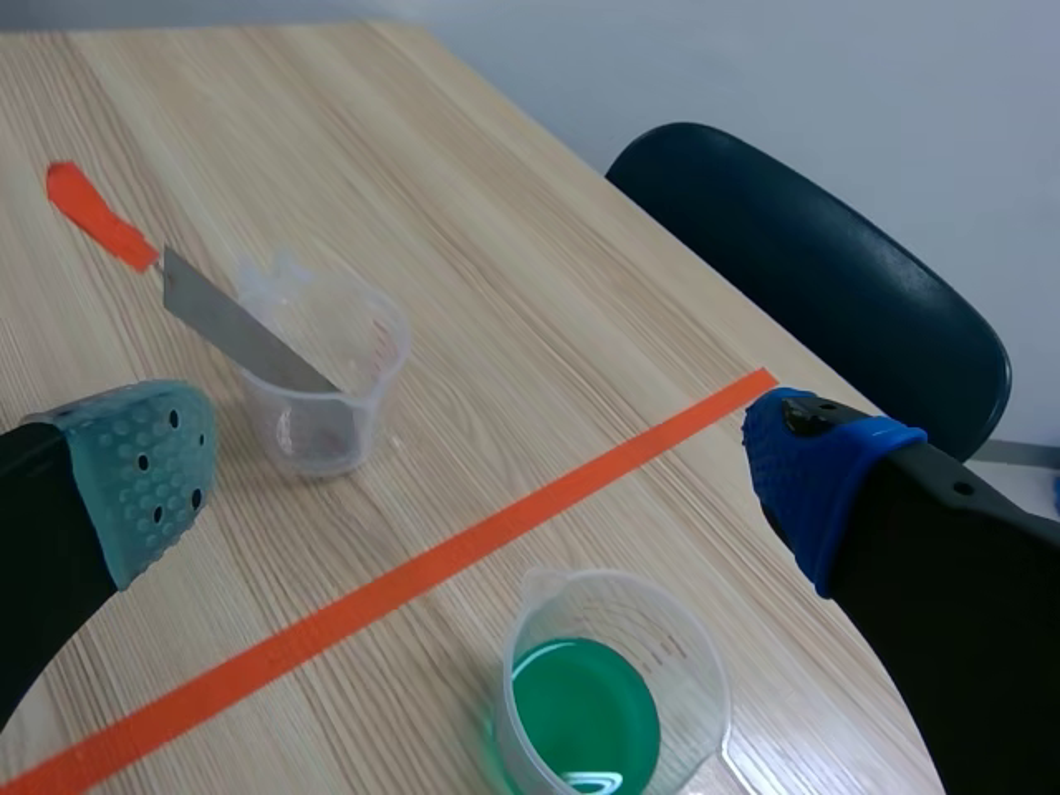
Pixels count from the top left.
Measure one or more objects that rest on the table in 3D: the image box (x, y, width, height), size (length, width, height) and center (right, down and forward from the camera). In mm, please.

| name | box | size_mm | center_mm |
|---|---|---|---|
| clear plastic measuring cup | [238, 255, 173, 222] | [200, 83, 84] | [-131, -45, 397] |

